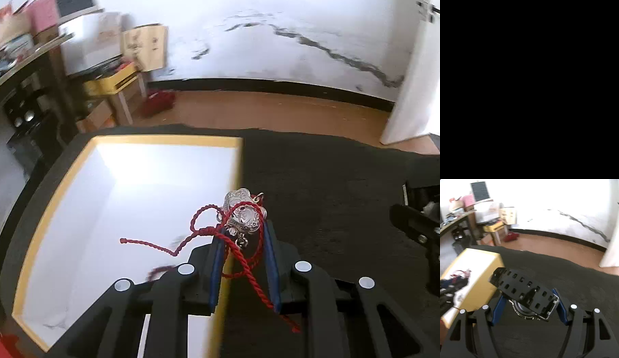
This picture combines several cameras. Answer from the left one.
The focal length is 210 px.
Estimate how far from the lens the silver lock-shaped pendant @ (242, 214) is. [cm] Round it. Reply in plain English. The range from the camera to the silver lock-shaped pendant @ (242, 214) is 13 cm.
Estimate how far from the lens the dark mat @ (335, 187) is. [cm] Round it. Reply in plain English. The range from the camera to the dark mat @ (335, 187) is 33 cm.
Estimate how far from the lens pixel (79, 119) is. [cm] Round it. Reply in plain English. The range from the camera to pixel (79, 119) is 99 cm.
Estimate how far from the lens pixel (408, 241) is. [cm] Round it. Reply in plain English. The range from the camera to pixel (408, 241) is 23 cm.
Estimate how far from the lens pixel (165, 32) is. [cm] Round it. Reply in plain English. The range from the camera to pixel (165, 32) is 119 cm.
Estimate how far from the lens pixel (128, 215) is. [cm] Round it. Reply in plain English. The range from the camera to pixel (128, 215) is 32 cm.
